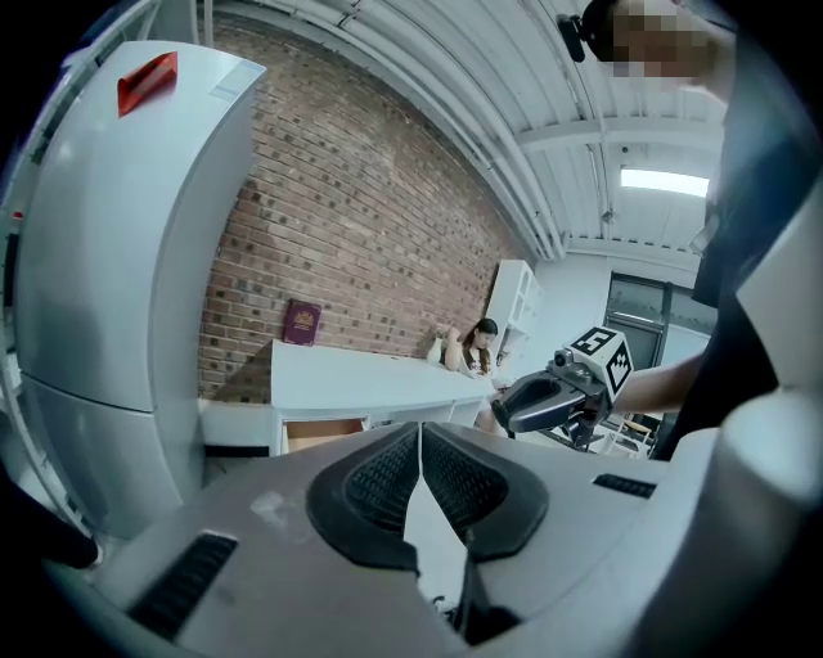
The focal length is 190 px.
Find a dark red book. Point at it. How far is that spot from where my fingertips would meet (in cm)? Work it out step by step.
Where the fingertips would meet: pixel (429, 417), depth ≈ 11.0 cm
Dark red book: pixel (301, 316), depth ≈ 89.0 cm
Forward = object depth - fingertip depth = 89.0 - 11.0 = 78.0 cm
Right of the fingertips ≈ -57.9 cm
Down from the fingertips ≈ -11.2 cm
Straight-line distance = √(forward² + right² + down²) = √(78.0² + (-57.9)² + (-11.2)²) = 97.8 cm
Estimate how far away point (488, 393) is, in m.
1.26
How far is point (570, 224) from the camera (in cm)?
213.4
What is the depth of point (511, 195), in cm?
165.4
